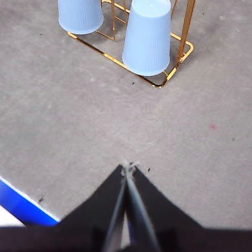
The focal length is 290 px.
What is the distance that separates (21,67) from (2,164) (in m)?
0.185

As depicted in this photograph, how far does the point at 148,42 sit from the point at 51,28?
0.814 feet

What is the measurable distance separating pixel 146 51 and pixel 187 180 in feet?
0.667

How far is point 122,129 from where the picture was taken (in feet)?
1.559

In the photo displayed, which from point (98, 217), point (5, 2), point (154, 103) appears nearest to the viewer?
point (98, 217)

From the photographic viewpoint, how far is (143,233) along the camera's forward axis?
8.8 centimetres

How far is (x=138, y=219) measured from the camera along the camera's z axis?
0.318 feet

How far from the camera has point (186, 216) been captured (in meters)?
0.088

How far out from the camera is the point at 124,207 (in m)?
0.117

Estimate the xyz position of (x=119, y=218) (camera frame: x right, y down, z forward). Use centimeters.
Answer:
(-0.2, 3.2, 10.4)

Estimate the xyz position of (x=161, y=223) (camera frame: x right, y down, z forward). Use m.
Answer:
(0.010, 0.027, 0.082)

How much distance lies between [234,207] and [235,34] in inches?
13.52

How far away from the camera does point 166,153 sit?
45.7 cm

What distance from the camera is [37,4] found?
0.607 m

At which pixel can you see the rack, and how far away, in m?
(181,57), 0.515 m

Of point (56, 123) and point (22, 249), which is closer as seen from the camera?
point (22, 249)

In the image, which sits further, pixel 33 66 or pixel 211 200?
pixel 33 66

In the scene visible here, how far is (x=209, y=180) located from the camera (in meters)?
0.438
